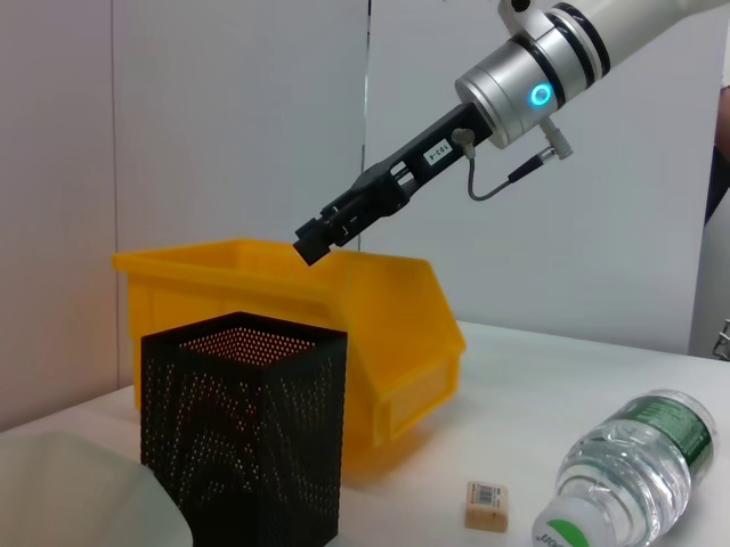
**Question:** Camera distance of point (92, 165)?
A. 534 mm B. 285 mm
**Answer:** A

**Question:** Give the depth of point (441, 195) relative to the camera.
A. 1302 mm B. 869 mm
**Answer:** B

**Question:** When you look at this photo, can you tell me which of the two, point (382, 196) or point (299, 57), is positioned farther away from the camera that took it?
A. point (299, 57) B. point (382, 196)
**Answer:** A

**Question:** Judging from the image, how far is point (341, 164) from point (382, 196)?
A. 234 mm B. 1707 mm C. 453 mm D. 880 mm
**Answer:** C

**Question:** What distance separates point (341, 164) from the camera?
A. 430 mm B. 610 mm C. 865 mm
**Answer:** C

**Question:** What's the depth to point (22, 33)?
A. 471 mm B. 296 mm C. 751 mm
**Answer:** A

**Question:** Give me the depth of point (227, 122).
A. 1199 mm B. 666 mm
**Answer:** B

